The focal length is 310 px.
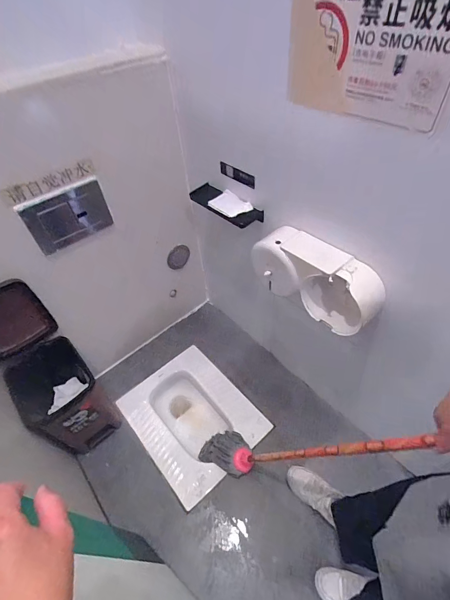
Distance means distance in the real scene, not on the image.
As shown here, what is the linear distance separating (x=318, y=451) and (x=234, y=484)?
459 mm

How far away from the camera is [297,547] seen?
0.935 meters

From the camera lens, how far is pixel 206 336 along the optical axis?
1.439m

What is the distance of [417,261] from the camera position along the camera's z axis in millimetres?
859

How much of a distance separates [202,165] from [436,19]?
0.628 m

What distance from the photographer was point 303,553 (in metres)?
0.926

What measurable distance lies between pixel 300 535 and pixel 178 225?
3.619 ft

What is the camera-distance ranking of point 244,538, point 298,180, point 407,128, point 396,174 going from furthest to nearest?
point 244,538 > point 298,180 > point 396,174 > point 407,128

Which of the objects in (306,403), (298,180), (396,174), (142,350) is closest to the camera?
(396,174)

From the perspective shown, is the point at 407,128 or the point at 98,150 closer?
the point at 407,128

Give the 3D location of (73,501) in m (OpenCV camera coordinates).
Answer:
(-0.489, 0.650, 1.001)

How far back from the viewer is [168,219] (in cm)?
114.8

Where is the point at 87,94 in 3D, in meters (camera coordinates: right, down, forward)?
(-0.369, -0.551, 0.830)

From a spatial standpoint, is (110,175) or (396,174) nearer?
(396,174)

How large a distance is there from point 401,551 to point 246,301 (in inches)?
40.13

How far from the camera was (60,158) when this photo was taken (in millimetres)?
977

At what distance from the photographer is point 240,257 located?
4.099ft

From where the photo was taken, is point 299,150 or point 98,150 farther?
point 98,150

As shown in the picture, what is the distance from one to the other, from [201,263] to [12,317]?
68.8cm

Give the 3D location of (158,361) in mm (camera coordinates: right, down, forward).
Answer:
(-300, 276, 1399)

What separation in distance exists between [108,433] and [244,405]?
0.518 metres

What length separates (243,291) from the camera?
132.6 centimetres

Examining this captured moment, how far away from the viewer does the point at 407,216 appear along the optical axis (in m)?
0.768
